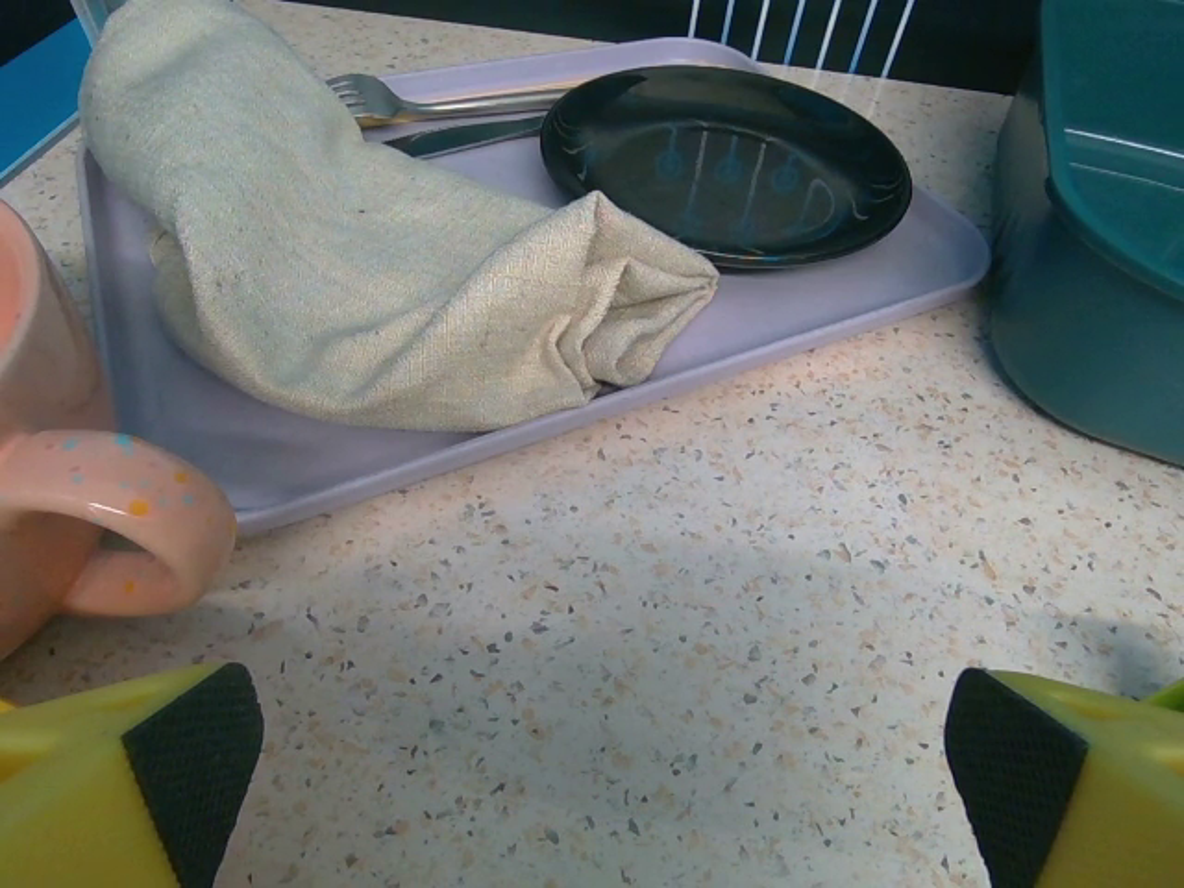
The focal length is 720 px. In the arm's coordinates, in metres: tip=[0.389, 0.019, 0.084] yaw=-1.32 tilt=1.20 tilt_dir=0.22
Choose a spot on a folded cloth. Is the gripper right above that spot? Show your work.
Folded cloth: at (372, 278)
Where the gripper would land: (570, 842)
Gap right in the image ≈ -0.069 m
Gap up in the image ≈ 0.153 m
Image right, in the arm's axes = (cos(yaw), sin(yaw)) = (cos(-1.32), sin(-1.32)) = (0.248, -0.969)
Image up, in the arm's axes = (-sin(yaw), cos(yaw)) = (0.969, 0.248)
Move = gap right × image right + gap up × image up = -0.069 × (0.248, -0.969) + 0.153 × (0.969, 0.248) = (0.131, 0.105) m
New position = tip + move = (0.389, 0.019) + (0.131, 0.105) = (0.520, 0.124) m
Distance to move = √(0.131² + 0.105²) = 0.168 m
Lined up (within 0.02 m)? 0.168 ≥ 0.02, so no
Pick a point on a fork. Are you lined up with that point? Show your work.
Fork: at (374, 100)
Where the gripper would land: (570, 842)
Gap right in the image ≈ -0.094 m
Gap up in the image ≈ 0.271 m
Image right, in the arm's axes = (cos(yaw), sin(yaw)) = (cos(-1.32), sin(-1.32)) = (0.248, -0.969)
Image up, in the arm's axes = (-sin(yaw), cos(yaw)) = (0.969, 0.248)
Move = gap right × image right + gap up × image up = -0.094 × (0.248, -0.969) + 0.271 × (0.969, 0.248) = (0.239, 0.158) m
New position = tip + move = (0.389, 0.019) + (0.239, 0.158) = (0.628, 0.177) m
Distance to move = √(0.239² + 0.158²) = 0.287 m
Lined up (within 0.02 m)? 0.287 ≥ 0.02, so no
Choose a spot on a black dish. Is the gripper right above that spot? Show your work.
Black dish: at (740, 158)
Where the gripper would land: (570, 842)
Gap right in the image ≈ 0.063 m
Gap up in the image ≈ 0.263 m
Image right, in the arm's axes = (cos(yaw), sin(yaw)) = (cos(-1.32), sin(-1.32)) = (0.248, -0.969)
Image up, in the arm's axes = (-sin(yaw), cos(yaw)) = (0.969, 0.248)
Move = gap right × image right + gap up × image up = 0.063 × (0.248, -0.969) + 0.263 × (0.969, 0.248) = (0.270, 0.004) m
New position = tip + move = (0.389, 0.019) + (0.270, 0.004) = (0.659, 0.023) m
Distance to move = √(0.270² + 0.004²) = 0.270 m
Lined up (within 0.02 m)? 0.270 ≥ 0.02, so no
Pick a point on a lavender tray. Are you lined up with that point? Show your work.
Lavender tray: at (888, 278)
Where the gripper would land: (570, 842)
Gap right in the image ≈ 0.115 m
Gap up in the image ≈ 0.197 m
Image right, in the arm's axes = (cos(yaw), sin(yaw)) = (cos(-1.32), sin(-1.32)) = (0.248, -0.969)
Image up, in the arm's axes = (-sin(yaw), cos(yaw)) = (0.969, 0.248)
Move = gap right × image right + gap up × image up = 0.115 × (0.248, -0.969) + 0.197 × (0.969, 0.248) = (0.219, -0.063) m
New position = tip + move = (0.389, 0.019) + (0.219, -0.063) = (0.608, -0.044) m
Distance to move = √(0.219² + (-0.063)²) = 0.228 m
Lined up (within 0.02 m)? 0.228 ≥ 0.02, so no
